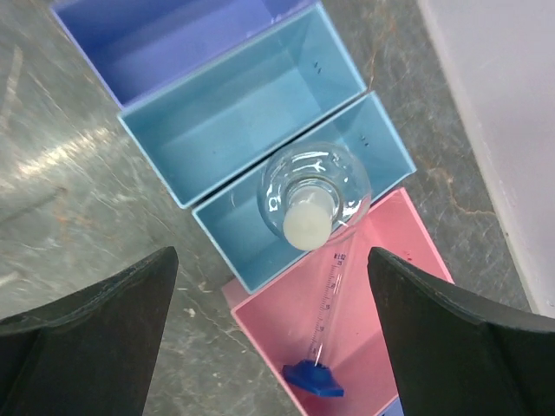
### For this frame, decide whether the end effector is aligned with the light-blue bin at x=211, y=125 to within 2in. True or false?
false

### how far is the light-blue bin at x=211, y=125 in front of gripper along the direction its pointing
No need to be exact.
about 17cm

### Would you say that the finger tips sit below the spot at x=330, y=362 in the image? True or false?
false

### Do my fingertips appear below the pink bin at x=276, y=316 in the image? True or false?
false

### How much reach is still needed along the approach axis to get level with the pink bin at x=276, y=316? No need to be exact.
about 5cm

